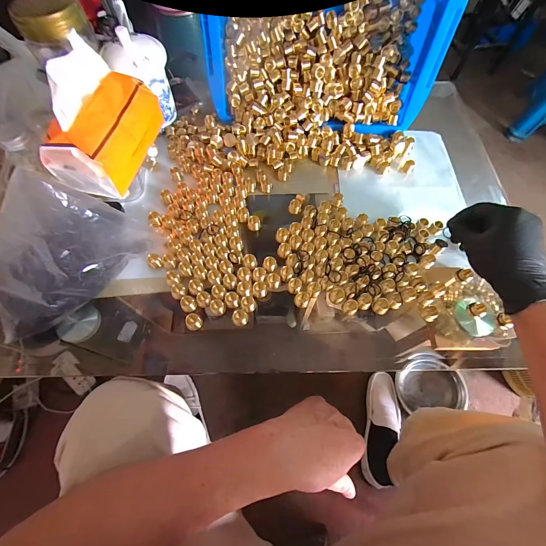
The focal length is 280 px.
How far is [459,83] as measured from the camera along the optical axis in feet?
4.912

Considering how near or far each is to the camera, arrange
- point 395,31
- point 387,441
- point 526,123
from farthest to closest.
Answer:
point 526,123, point 387,441, point 395,31

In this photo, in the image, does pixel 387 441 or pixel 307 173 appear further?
pixel 387 441

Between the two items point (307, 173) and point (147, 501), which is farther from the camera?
point (307, 173)

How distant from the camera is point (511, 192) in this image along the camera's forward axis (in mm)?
1155

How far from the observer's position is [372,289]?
38.3cm

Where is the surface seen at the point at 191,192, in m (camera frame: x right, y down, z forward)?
(-0.133, -0.132, 0.457)

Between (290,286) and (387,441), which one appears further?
(387,441)

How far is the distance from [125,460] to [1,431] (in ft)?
2.186

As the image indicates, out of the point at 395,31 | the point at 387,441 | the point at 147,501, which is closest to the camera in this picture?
the point at 147,501

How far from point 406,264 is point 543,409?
0.210 metres

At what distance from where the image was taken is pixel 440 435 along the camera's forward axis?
454mm

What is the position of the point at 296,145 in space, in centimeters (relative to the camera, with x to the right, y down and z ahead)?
(4.1, -22.4, 48.9)

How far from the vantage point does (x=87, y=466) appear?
0.267 m

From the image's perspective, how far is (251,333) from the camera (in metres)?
0.870

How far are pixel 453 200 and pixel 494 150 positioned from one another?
106.7 centimetres

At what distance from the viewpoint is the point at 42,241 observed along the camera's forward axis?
272 millimetres

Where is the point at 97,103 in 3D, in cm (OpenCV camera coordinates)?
(-21.1, -20.4, 33.6)

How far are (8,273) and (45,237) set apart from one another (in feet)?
0.305

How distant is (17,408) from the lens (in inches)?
28.80

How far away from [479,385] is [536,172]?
0.961m

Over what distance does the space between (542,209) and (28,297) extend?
1.585 m

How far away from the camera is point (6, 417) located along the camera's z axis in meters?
0.715
